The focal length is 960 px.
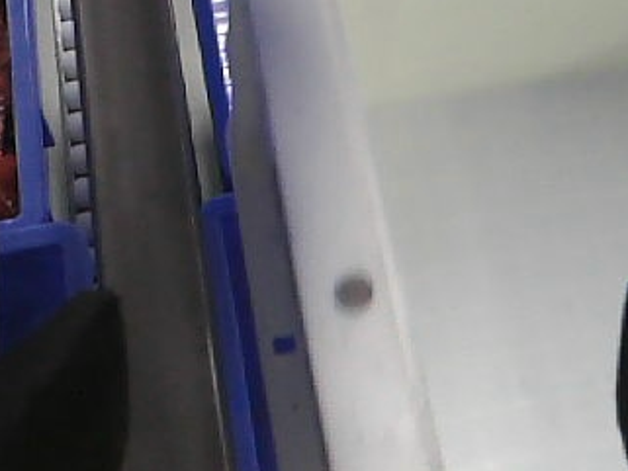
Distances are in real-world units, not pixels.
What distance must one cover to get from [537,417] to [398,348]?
0.23 m

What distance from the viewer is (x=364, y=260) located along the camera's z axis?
0.520ft

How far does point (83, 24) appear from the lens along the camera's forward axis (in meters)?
0.41

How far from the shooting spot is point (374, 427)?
15.0 centimetres

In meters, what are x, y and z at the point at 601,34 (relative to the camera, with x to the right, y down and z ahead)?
(0.114, -0.080, 0.374)

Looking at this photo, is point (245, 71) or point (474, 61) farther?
point (474, 61)

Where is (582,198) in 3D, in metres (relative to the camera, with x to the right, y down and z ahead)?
(0.110, -0.015, 0.395)

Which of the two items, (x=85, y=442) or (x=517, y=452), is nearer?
(x=85, y=442)

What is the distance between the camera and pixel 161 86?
15.68 inches

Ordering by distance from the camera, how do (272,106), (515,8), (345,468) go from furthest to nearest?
(515,8)
(272,106)
(345,468)

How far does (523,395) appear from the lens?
14.42 inches

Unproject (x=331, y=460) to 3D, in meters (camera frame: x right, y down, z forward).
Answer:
(0.003, 0.033, 0.148)

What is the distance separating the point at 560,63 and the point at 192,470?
21.2 centimetres

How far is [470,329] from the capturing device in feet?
1.23

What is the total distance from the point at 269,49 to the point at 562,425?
23.4 centimetres

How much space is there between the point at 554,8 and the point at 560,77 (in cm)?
5.9

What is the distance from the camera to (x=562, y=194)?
396mm

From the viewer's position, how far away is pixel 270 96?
6.83 inches

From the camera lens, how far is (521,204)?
0.39 meters

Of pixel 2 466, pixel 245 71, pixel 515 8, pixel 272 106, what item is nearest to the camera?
pixel 2 466

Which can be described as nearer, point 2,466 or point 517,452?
point 2,466

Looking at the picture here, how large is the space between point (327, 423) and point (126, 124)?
26.3 centimetres

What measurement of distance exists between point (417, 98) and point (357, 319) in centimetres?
25.6
